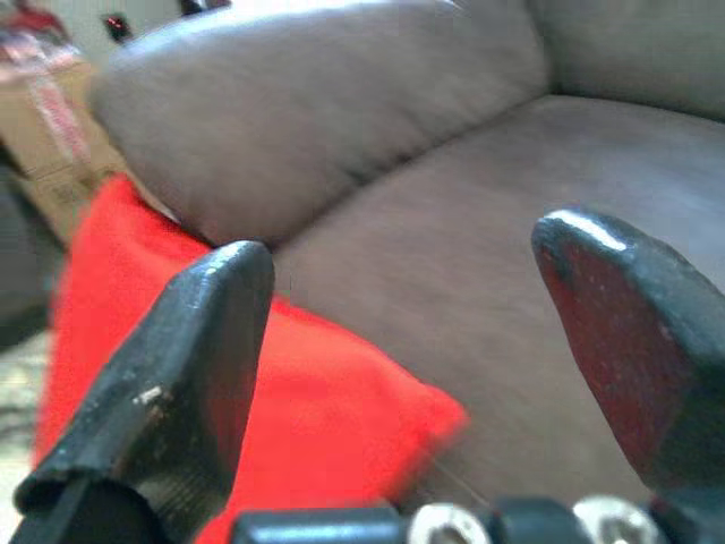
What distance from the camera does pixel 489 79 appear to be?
1.827 feet

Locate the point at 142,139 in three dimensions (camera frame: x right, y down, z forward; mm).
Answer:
(-190, -105, 396)

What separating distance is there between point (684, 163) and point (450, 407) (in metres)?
0.358

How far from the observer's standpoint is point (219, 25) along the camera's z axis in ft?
1.490

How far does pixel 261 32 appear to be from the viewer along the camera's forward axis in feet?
1.479

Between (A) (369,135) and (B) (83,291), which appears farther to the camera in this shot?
(A) (369,135)

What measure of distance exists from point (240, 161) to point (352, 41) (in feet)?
0.630

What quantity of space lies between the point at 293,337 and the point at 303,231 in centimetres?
16.1

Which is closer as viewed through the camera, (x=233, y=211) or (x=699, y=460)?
(x=699, y=460)

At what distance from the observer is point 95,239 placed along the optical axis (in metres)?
0.398

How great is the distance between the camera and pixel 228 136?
0.388m

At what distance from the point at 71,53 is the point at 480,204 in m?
1.013

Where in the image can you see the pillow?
[148,285]

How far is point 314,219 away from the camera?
1.424 feet

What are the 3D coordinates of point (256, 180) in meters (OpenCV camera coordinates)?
(-0.090, -0.069, 0.393)

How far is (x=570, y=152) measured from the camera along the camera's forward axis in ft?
1.509

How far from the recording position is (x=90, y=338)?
0.368 meters

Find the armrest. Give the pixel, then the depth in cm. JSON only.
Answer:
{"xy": [318, 102], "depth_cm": 43.0}

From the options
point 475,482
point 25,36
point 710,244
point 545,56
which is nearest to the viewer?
point 475,482
